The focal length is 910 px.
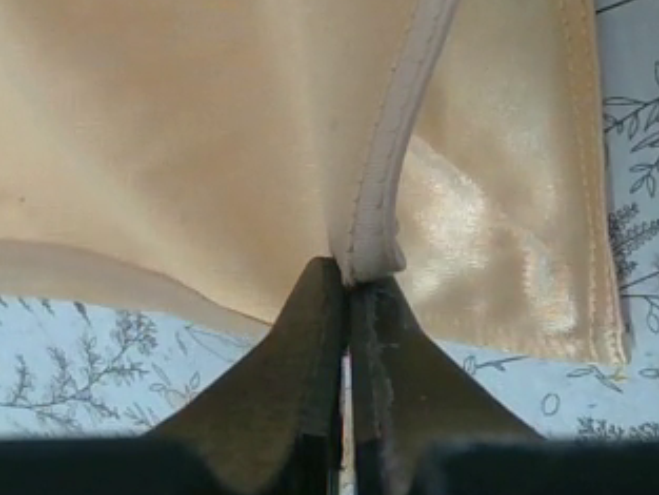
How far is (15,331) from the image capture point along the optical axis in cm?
33.9

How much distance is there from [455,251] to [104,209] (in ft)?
0.372

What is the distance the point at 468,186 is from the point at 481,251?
1.7 cm

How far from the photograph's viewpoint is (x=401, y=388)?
9.1cm

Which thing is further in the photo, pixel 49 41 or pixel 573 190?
pixel 49 41

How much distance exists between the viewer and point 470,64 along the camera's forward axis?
0.182 metres

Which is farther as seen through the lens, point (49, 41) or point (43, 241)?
point (43, 241)

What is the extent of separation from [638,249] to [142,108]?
13.1 centimetres

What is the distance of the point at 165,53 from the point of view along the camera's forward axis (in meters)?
0.228

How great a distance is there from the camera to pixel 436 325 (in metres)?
0.222

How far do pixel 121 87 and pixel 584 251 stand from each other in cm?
12.6

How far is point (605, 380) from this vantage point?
0.210 m

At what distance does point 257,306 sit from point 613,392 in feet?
0.321

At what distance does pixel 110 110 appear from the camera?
24.5cm

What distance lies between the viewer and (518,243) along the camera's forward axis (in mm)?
199

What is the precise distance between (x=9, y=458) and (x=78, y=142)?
23.3 centimetres

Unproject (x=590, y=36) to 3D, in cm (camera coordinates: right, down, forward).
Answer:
(5.0, -4.0, 17.1)

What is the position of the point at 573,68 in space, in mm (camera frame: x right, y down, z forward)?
(48, -35, 174)

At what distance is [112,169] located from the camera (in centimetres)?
25.7

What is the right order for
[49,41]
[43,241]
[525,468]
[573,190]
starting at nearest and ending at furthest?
[525,468] → [573,190] → [49,41] → [43,241]

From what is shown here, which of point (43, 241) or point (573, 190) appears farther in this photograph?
point (43, 241)

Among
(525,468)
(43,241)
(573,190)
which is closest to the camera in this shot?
(525,468)

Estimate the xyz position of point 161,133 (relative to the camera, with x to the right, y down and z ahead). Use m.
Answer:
(-0.045, -0.031, 0.242)
